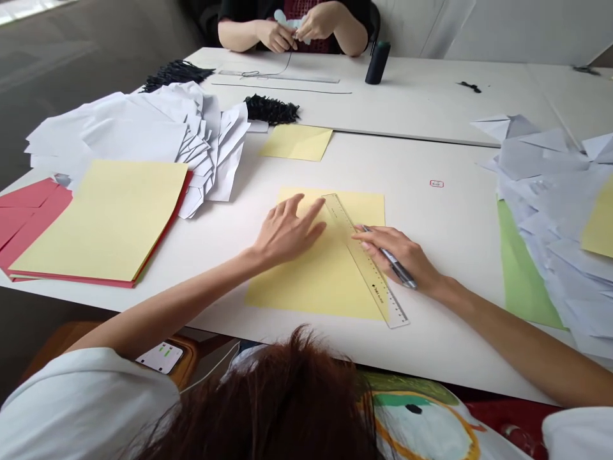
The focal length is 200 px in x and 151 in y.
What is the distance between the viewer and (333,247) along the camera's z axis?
34.4 centimetres

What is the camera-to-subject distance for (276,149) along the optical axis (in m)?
0.478

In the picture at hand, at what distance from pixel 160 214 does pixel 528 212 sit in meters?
0.683

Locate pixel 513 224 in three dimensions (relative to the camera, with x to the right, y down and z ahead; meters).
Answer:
(0.377, -0.014, 0.364)

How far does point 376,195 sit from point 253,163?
0.934 feet

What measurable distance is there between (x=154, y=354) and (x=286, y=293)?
1.812ft

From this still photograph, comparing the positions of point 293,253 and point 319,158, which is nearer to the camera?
point 293,253

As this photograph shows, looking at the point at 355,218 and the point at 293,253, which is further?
the point at 355,218

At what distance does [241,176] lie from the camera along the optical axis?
17.21 inches

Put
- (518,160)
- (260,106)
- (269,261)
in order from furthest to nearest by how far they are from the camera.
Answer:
(260,106)
(518,160)
(269,261)

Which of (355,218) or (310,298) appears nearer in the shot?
(310,298)

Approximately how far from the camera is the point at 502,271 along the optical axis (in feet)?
1.078

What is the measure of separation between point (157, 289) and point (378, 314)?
1.133 ft

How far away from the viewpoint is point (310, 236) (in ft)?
1.019

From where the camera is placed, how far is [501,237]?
0.357m

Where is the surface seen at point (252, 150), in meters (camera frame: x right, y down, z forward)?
(-0.128, -0.250, 0.480)

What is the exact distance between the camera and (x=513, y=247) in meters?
0.344

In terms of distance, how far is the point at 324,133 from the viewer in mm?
501

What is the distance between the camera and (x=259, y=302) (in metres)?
0.301

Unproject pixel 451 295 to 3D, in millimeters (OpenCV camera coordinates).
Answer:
(184, 110, 254)

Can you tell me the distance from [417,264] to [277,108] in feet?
1.908

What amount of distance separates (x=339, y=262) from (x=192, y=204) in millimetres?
308

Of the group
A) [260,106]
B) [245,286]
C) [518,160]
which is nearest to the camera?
[245,286]
